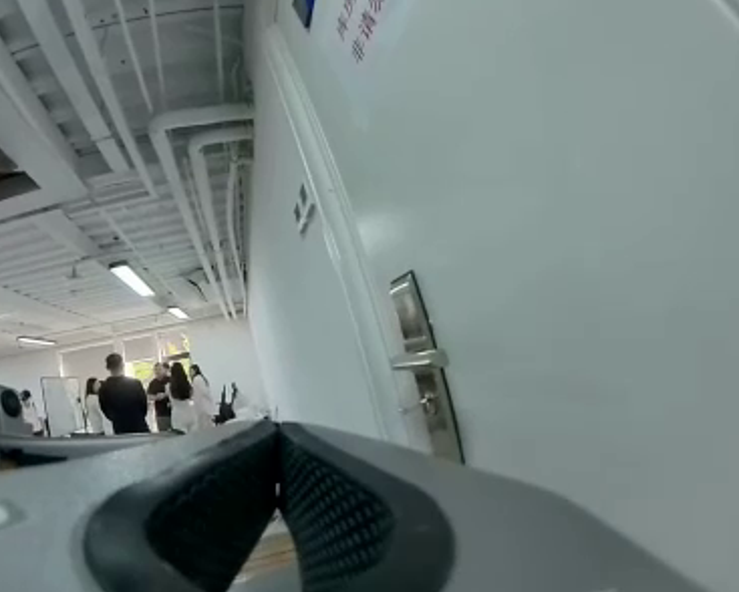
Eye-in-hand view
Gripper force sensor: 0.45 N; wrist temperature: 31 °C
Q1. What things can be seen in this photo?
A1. A white door with a metal handle, wall switches, a group of people, ceiling pipes, ceiling lights, a whiteboard and the gripper's dark fingers.

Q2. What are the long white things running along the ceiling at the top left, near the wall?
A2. Pipes or ducts

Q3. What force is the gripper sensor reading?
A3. 0.45 N

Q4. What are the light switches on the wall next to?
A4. The door frame

Q5. Which one is deeper in the image, point [335, 222] or point [415, 204]? Tell me briefly.
A5. Probably point [335, 222].

Q6. From where this photo was taken, how far away is point [488, 353]? Tell me briefly.
A6. Somewhere near 35.1 centimeters.

Q7. Range to the lock plate at [423, 363]? Answer in a sentence.
A7. That's 47.4 centimeters.

Q8. From where this photo was taken, how far away is point [43, 170]? Answer in a sentence.
A8. That's 89.4 centimeters.

